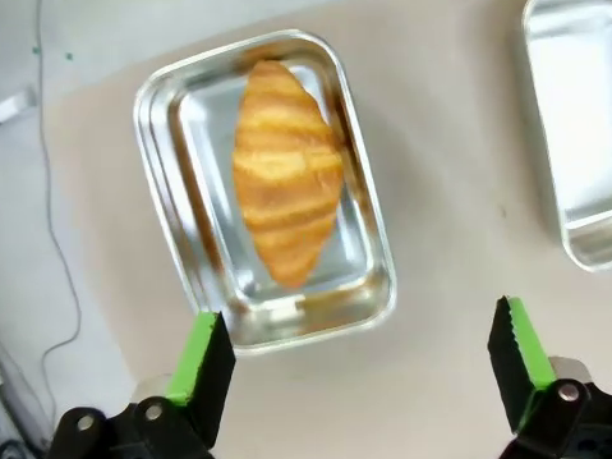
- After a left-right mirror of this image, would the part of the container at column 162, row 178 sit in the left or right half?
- right
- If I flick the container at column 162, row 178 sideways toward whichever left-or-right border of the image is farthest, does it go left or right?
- right
